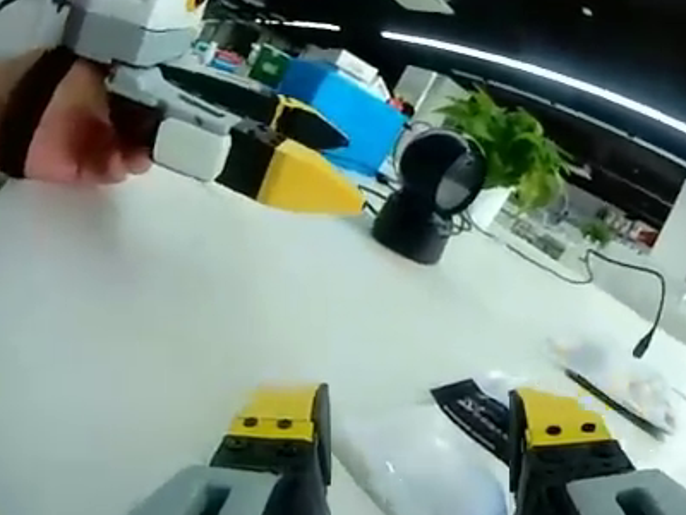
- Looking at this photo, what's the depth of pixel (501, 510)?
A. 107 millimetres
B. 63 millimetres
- A
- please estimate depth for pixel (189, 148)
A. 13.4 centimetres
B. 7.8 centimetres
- A
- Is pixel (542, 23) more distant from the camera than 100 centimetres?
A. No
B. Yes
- B
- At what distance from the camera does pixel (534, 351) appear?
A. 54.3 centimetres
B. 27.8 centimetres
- B
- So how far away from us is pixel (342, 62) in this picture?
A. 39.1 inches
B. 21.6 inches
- B
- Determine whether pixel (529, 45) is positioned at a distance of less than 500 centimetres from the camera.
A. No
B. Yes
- B
